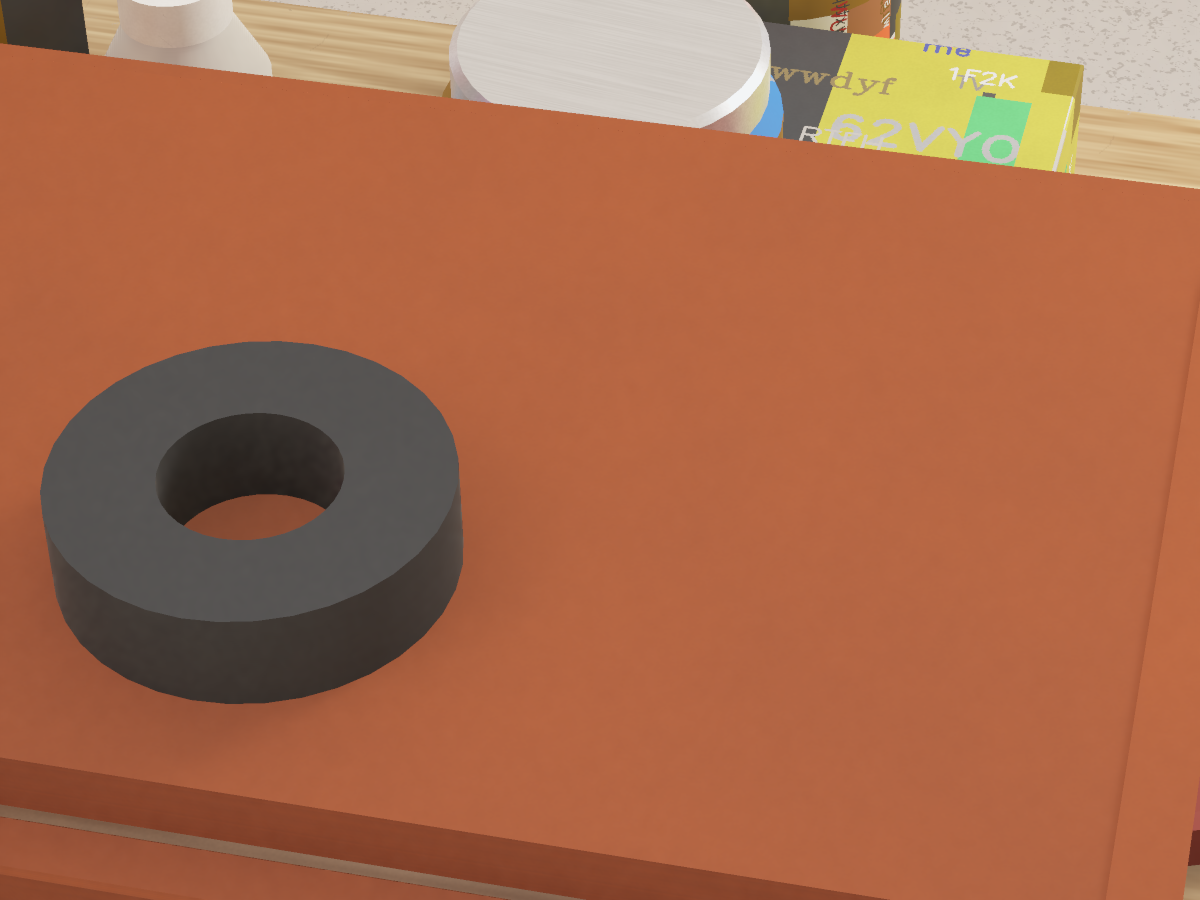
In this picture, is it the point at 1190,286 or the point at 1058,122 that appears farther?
the point at 1058,122

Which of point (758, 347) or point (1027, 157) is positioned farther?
point (1027, 157)

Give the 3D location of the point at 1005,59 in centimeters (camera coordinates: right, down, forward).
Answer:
(10.9, -10.5, 93.7)

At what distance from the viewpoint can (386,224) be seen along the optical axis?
2.196ft

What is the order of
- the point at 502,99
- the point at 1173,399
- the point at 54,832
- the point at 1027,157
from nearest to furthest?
1. the point at 54,832
2. the point at 1173,399
3. the point at 502,99
4. the point at 1027,157

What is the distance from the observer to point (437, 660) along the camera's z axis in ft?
1.907

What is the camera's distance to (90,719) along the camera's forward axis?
0.572m

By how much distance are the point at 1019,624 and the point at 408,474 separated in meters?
0.106

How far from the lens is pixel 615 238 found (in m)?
0.665

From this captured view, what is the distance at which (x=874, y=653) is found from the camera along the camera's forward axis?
0.581 metres

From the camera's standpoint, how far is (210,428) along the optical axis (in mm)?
599

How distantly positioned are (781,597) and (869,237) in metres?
0.100

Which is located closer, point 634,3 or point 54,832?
point 54,832

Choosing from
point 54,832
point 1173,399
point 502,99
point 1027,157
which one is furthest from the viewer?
point 1027,157

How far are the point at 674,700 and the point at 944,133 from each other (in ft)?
1.212

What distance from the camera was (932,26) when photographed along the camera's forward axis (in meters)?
2.194

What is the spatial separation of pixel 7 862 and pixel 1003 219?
22.9cm

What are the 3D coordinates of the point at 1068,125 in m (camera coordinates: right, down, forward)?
(0.123, -0.085, 0.917)

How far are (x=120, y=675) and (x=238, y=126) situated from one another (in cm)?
15.3

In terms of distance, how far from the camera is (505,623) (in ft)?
1.927

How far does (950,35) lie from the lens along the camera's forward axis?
2.186 m

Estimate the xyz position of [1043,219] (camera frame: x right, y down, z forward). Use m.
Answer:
(0.085, -0.044, 0.667)

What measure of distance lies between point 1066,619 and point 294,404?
137 millimetres
